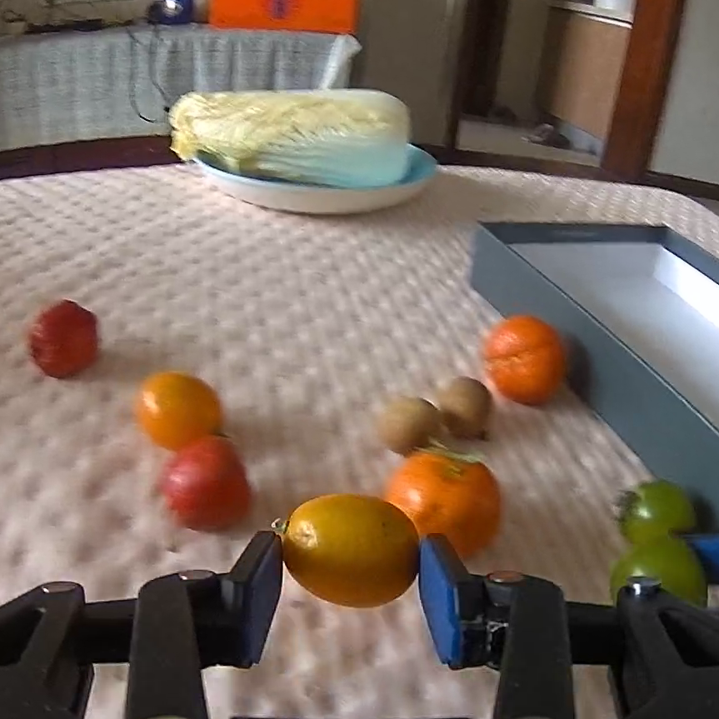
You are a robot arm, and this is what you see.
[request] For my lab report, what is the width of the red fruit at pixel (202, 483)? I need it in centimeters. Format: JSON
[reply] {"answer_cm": 2.9}
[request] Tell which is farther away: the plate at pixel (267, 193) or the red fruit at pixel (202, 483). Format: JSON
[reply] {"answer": "plate"}
